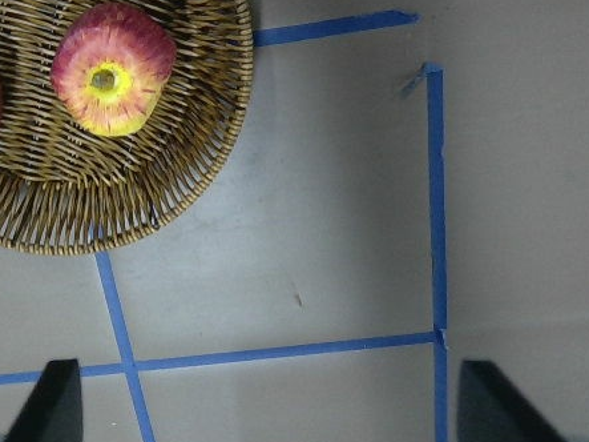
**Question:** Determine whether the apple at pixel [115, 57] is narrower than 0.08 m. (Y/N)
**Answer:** Y

